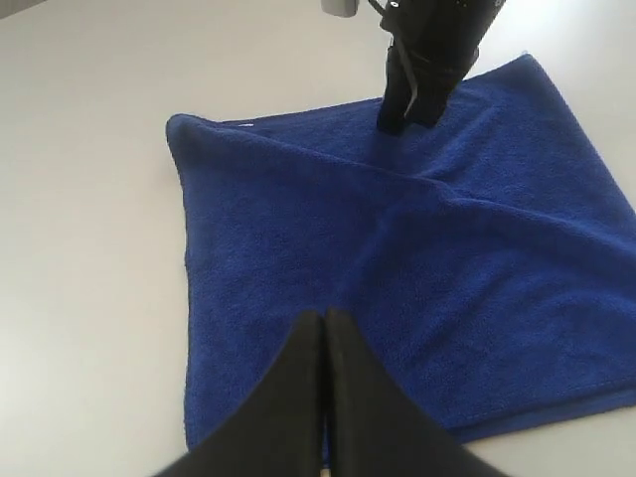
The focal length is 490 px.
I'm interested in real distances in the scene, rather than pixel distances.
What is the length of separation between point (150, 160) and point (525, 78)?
1.086 ft

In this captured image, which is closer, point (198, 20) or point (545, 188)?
point (545, 188)

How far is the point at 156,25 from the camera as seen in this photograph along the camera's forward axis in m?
0.524

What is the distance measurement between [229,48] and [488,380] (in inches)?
15.14

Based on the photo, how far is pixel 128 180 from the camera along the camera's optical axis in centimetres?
40.7

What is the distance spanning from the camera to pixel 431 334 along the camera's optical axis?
0.306 metres

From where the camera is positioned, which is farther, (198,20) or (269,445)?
(198,20)

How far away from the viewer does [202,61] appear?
19.16 inches

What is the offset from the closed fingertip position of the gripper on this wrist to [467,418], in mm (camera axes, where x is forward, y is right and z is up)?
(160, 84, -83)

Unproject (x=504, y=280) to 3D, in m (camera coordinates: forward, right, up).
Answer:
(0.323, 0.124, -0.042)

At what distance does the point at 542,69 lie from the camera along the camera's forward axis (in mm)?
434

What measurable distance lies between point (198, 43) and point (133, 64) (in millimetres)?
67

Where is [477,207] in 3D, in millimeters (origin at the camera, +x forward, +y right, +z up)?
(348, 115, 7)

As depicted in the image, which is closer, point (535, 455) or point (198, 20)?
point (535, 455)

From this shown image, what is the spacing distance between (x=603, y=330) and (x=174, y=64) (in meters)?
0.428

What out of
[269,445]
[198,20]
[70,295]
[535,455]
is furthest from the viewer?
[198,20]

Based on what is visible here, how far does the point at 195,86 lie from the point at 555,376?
1.239ft

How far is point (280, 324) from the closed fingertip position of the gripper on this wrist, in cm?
20.3

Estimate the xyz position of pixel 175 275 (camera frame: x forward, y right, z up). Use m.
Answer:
(0.353, -0.101, -0.043)

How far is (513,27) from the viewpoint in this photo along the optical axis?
0.480 meters

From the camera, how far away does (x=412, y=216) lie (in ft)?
1.150

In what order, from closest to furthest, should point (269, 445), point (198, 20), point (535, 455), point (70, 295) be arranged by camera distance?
point (269, 445), point (535, 455), point (70, 295), point (198, 20)

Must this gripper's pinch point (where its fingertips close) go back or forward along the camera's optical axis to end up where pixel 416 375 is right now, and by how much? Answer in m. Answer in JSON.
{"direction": "forward", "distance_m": 0.173}

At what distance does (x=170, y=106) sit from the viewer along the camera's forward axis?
45.3 centimetres

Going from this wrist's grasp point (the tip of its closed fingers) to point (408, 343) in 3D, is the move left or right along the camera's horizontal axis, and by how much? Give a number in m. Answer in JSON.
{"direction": "right", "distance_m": 0.056}

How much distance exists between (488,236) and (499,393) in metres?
0.106

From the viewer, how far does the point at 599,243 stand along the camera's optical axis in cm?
33.1
